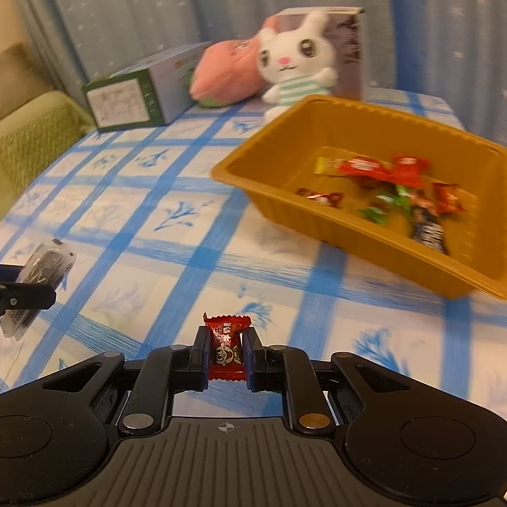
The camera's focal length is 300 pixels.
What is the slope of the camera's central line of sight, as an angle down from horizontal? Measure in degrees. 48°
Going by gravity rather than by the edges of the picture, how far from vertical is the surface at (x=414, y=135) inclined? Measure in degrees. 12°
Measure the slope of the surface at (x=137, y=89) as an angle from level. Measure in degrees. 87°
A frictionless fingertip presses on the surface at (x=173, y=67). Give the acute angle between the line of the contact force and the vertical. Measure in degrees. 86°
